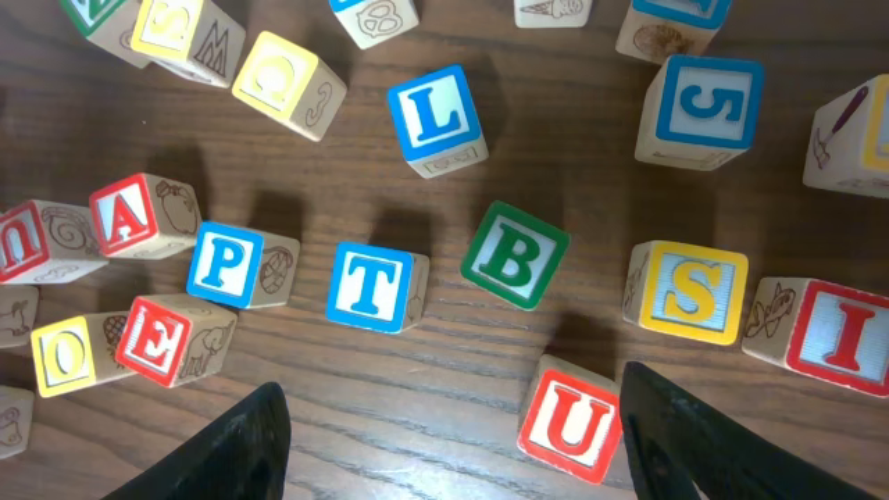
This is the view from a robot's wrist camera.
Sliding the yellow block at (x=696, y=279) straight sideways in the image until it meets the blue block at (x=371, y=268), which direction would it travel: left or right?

Left

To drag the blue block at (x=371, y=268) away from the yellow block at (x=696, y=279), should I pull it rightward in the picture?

No

